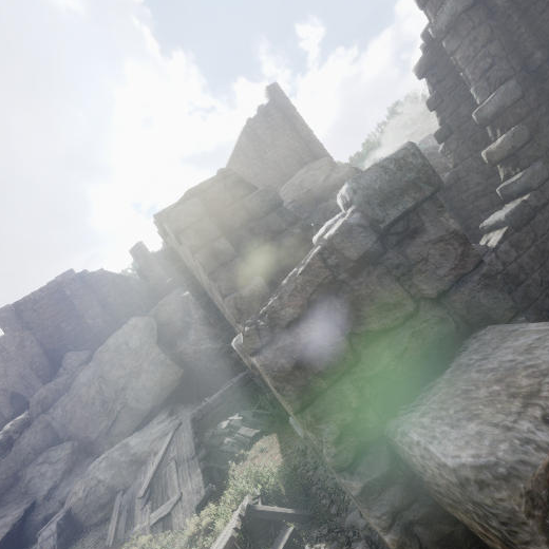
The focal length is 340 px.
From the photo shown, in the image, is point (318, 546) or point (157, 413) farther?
point (157, 413)

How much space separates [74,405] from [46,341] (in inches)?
278

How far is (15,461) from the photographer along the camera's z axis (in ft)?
64.8

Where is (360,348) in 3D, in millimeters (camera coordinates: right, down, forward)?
(408, 354, 1568)

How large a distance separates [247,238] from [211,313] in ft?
16.0

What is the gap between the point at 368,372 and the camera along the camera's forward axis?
1.55 metres

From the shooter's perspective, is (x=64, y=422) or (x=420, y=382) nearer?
(x=420, y=382)

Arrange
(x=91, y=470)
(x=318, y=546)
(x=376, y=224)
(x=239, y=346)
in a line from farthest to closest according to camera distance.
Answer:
(x=91, y=470) > (x=318, y=546) > (x=239, y=346) > (x=376, y=224)

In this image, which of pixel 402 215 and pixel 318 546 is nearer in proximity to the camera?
pixel 402 215

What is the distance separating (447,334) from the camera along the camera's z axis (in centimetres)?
166

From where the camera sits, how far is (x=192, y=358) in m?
19.5

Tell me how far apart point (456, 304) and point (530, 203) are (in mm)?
7869

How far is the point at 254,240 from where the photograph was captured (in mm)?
6406

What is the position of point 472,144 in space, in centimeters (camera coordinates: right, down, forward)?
(631, -413, 1081)

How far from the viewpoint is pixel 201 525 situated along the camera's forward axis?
7.57m

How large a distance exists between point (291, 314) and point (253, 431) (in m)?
10.7

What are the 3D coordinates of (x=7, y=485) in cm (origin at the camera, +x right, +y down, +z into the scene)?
(-1534, 1217, 1930)

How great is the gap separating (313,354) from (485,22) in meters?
10.3

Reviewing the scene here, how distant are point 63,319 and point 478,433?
29.5 meters

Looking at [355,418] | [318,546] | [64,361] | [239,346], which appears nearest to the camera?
[355,418]

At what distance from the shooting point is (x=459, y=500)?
1.07 m

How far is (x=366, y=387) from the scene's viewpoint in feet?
5.04

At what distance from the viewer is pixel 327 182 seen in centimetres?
2616
